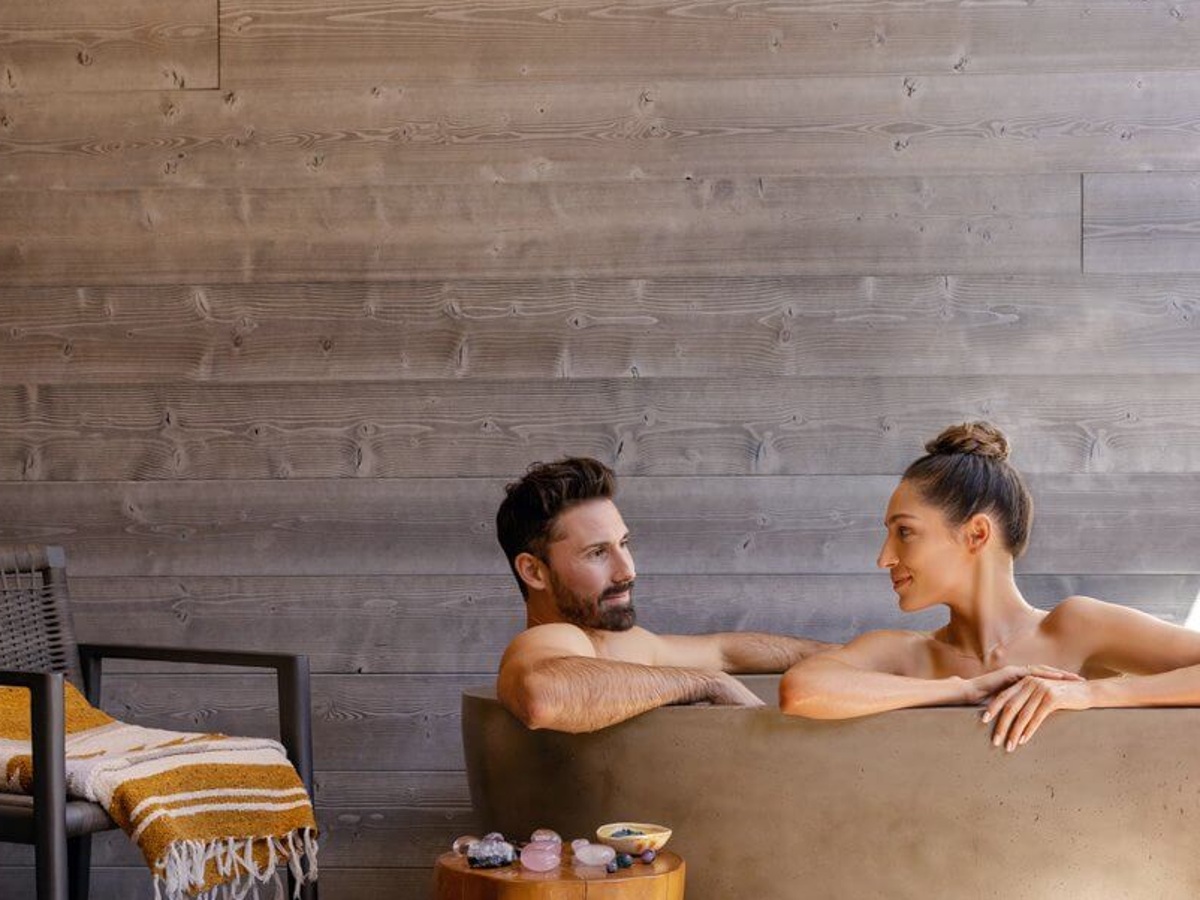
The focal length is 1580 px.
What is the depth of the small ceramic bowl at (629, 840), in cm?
209.2
